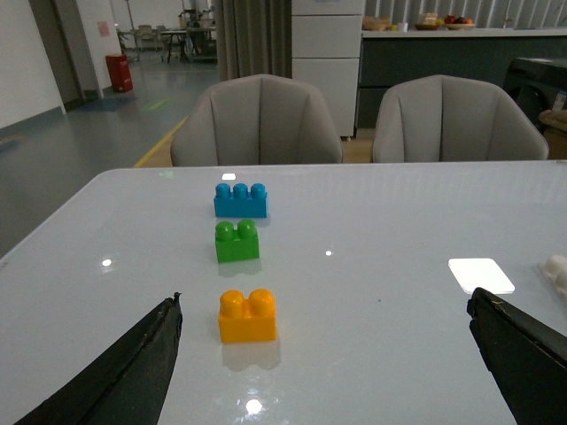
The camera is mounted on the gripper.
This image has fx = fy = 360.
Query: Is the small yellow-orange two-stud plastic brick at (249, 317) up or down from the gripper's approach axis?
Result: down
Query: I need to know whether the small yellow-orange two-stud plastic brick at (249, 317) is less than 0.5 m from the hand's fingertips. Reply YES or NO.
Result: YES
